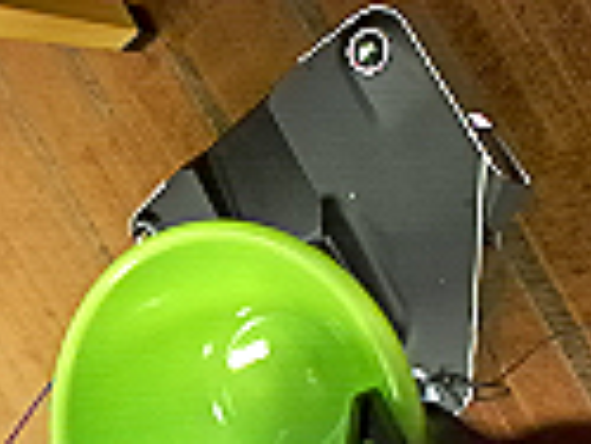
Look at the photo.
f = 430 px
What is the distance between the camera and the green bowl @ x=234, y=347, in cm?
16.6
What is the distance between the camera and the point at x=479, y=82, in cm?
73.9
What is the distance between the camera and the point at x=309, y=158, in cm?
60.6
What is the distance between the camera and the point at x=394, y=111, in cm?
52.6
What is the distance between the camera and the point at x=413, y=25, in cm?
51.6
